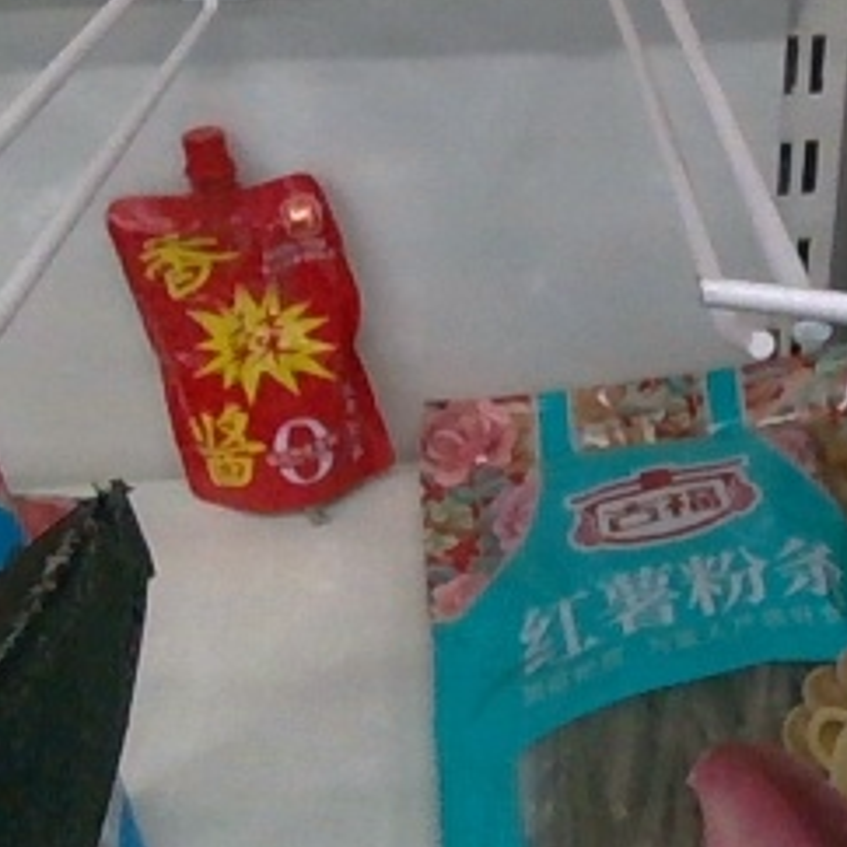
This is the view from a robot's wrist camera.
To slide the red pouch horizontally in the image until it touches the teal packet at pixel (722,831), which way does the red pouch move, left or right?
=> right
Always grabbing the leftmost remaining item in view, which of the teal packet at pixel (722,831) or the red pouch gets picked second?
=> the teal packet
